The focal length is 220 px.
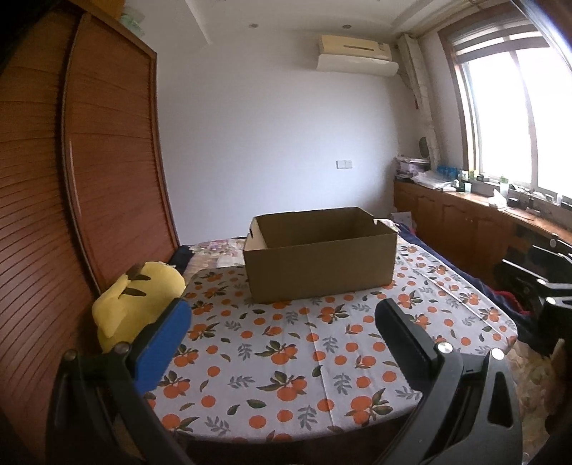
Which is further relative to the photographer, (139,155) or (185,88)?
(185,88)

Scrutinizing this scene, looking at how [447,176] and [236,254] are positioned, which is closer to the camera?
[236,254]

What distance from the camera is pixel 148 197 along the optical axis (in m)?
0.980

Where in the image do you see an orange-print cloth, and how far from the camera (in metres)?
(304, 354), 0.305 metres

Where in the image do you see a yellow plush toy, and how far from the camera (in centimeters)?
[136,300], 54.3 centimeters

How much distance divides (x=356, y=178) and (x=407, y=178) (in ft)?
1.805

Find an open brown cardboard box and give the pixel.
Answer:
(322, 265)

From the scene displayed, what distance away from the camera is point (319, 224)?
0.627m

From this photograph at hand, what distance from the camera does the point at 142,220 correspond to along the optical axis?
2.990 ft

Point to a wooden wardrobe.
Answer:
[89, 179]

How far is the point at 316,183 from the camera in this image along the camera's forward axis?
7.208ft

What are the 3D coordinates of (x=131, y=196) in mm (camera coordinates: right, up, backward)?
(-703, 190, -821)

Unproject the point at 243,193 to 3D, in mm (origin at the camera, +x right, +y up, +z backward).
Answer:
(-417, 449, -2181)

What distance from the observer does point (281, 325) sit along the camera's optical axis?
0.374 meters

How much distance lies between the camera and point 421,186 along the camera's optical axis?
5.694 ft

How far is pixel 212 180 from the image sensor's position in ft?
6.919

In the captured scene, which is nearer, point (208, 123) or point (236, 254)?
point (236, 254)

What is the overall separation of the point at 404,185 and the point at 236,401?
92.66 inches

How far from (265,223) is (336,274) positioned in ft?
0.908

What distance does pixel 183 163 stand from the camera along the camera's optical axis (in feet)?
6.634

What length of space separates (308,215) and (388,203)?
6.747 feet
